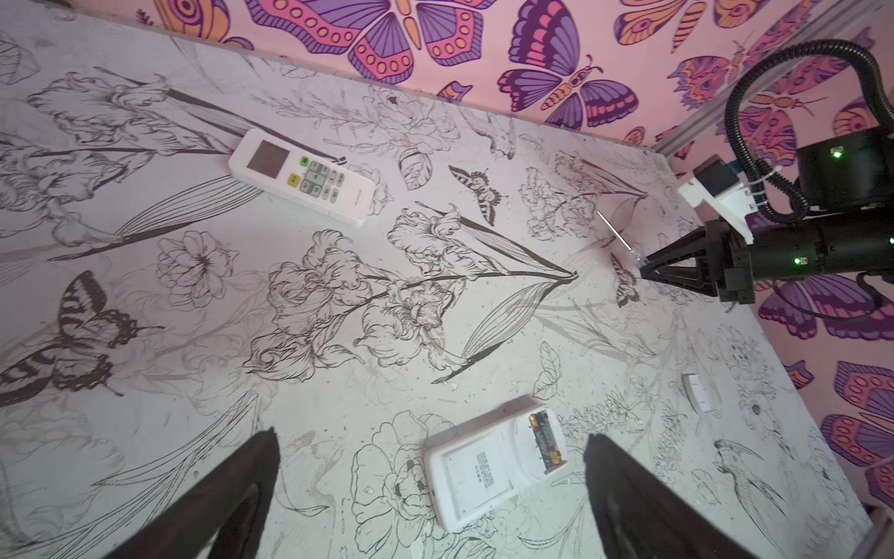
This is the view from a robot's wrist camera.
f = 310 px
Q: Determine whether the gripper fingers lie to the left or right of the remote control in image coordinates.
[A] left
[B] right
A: [A]
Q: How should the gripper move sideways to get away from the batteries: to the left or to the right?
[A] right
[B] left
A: [B]
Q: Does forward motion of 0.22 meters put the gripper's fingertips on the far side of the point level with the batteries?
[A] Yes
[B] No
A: [A]
